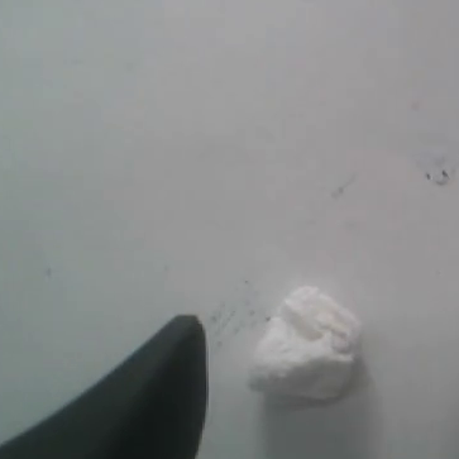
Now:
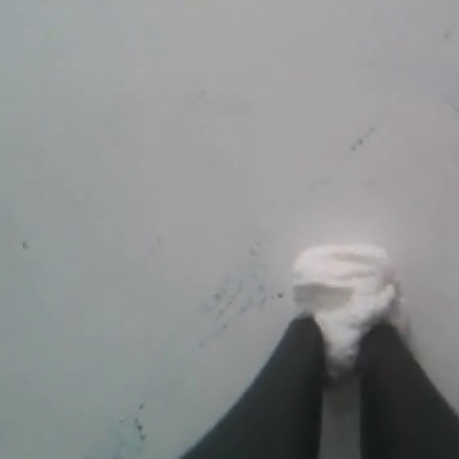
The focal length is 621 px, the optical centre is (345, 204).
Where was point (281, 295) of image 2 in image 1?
[268, 319]
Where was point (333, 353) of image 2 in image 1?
moved
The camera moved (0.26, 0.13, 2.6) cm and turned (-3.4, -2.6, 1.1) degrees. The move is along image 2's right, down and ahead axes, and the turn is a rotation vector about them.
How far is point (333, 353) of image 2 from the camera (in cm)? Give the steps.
Same point in image 1: it moved, so can't triangulate
Depth ~ 11.2 cm
